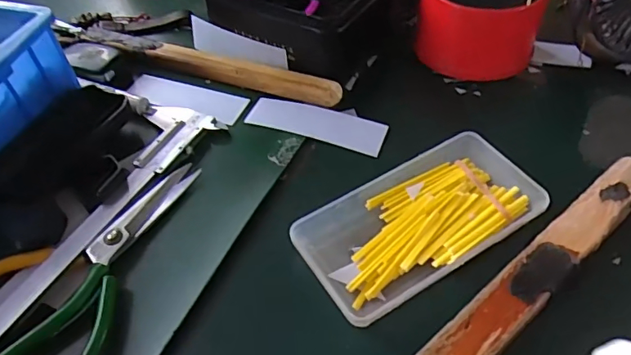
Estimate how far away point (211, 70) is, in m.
0.440
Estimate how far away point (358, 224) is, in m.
0.320
